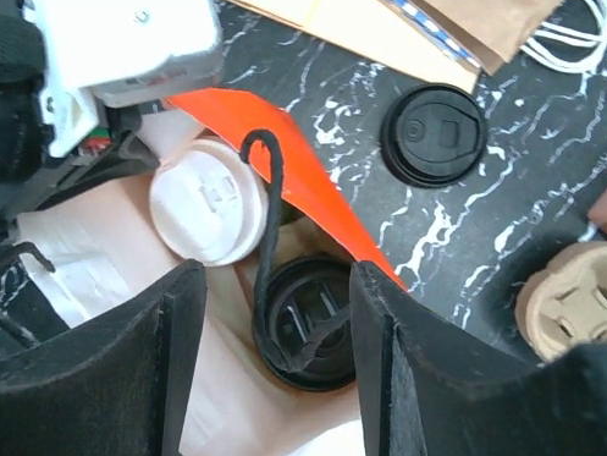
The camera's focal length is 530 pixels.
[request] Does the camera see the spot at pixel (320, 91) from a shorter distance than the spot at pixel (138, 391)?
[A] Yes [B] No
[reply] [B] No
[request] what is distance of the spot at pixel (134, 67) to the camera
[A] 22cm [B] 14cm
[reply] [B] 14cm
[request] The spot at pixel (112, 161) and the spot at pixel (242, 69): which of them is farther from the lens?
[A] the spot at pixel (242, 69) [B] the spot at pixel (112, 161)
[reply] [A] the spot at pixel (242, 69)
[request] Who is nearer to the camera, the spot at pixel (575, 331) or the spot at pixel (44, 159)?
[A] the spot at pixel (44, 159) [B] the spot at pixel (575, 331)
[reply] [A] the spot at pixel (44, 159)
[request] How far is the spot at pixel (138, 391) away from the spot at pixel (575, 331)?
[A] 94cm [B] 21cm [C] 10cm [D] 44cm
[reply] [D] 44cm
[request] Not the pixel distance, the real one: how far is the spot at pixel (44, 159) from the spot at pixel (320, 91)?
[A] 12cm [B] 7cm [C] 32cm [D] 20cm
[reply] [C] 32cm
